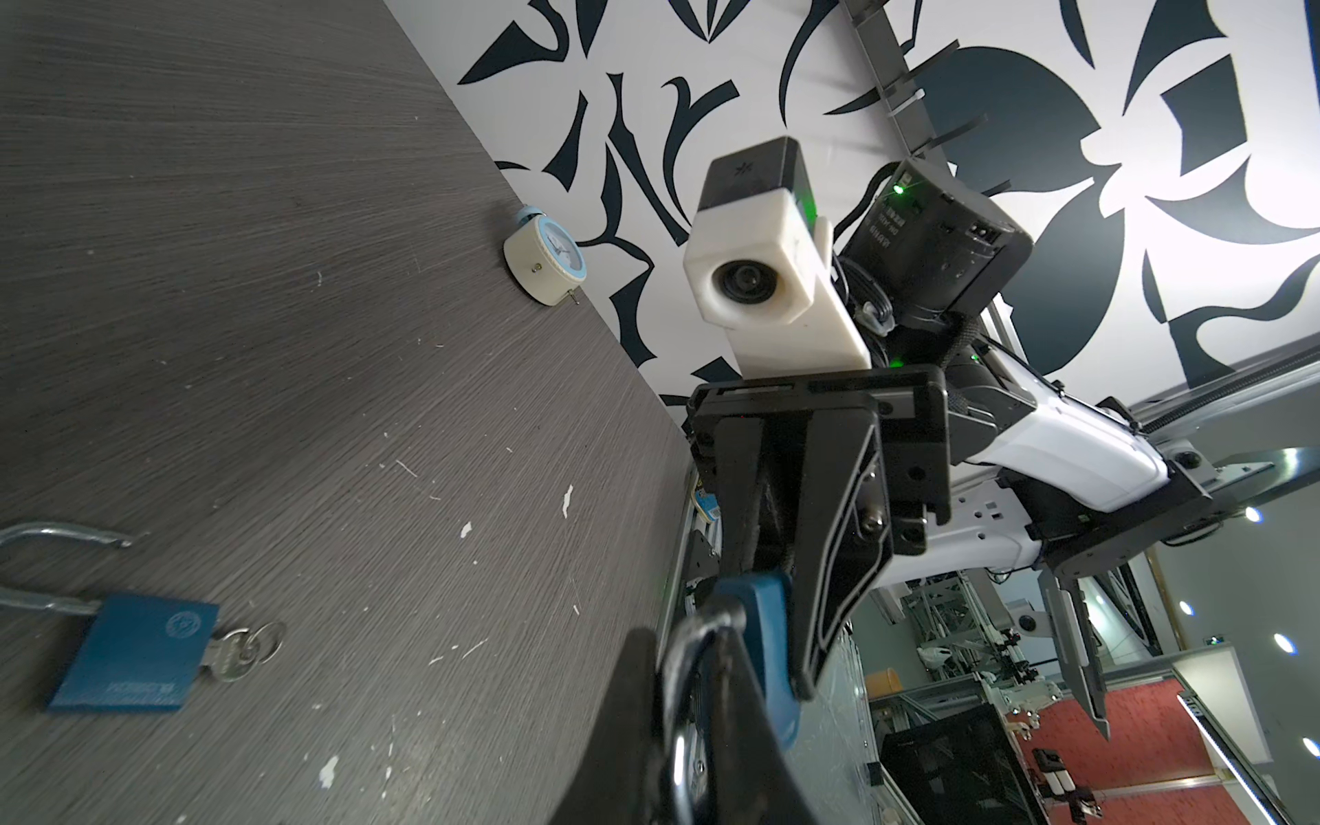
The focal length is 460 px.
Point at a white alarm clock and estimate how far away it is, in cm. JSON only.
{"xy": [543, 256], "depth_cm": 49.0}
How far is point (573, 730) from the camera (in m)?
0.331
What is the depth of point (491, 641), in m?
0.308
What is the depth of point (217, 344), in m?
0.249
